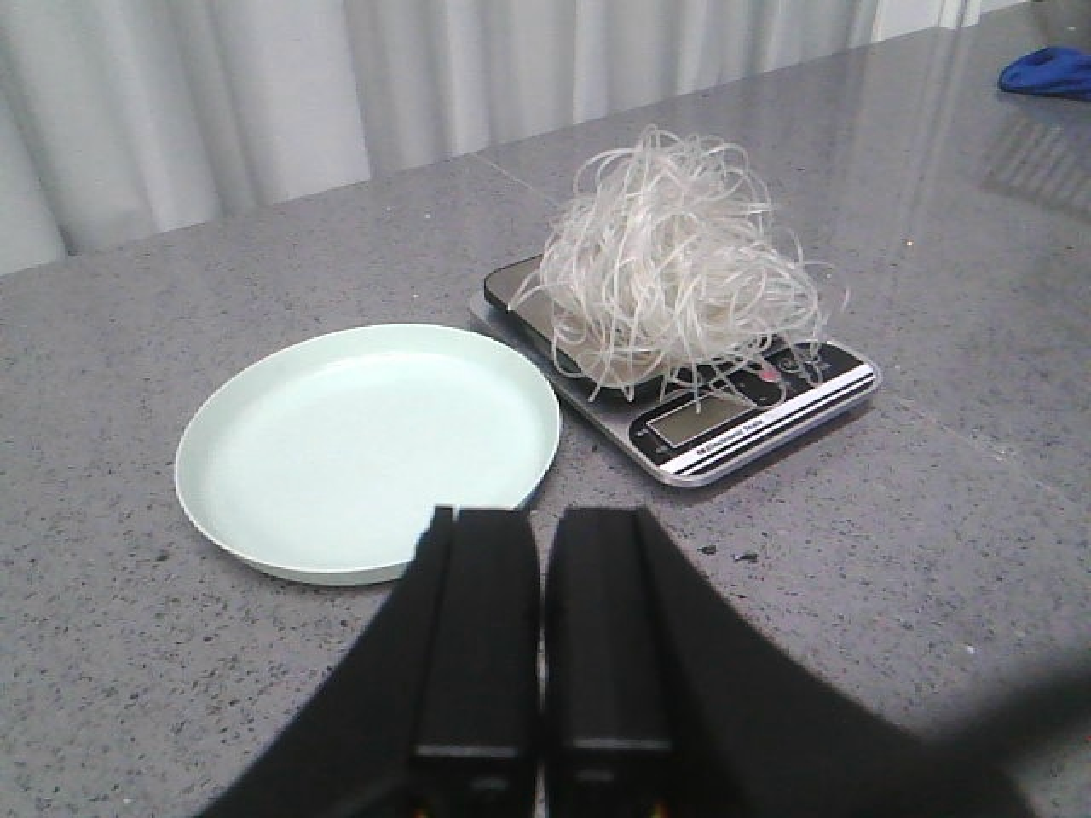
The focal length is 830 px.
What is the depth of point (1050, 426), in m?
0.426
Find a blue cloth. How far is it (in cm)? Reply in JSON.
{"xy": [1050, 72], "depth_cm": 83.7}
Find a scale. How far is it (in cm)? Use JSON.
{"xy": [687, 442], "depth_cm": 39.2}
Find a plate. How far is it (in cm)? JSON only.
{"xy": [316, 464], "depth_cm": 41.4}
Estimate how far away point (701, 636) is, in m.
0.082
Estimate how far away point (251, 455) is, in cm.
42.1
